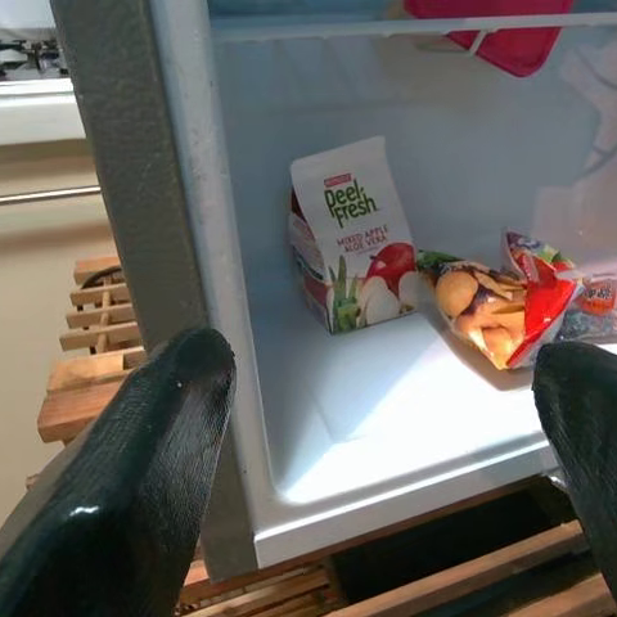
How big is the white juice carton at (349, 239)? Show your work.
Physical size ≈ 11.7 cm
Edge pixels: (325, 152), (373, 322)
Size in the image = sqrt((373 - 325)^2 + (322 - 152)^2) = 177 px
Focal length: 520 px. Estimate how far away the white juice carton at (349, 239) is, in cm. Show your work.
Distance from the camera = focal length * physical size / size in the image = 520 * 11.7 / 177 = 34.4 cm
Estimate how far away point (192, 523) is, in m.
0.079
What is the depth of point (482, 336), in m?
0.300
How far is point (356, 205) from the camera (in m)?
0.344
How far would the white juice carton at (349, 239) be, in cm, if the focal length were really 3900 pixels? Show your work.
Distance from the camera = focal length * physical size / size in the image = 3900 * 11.7 / 177 = 257.8 cm
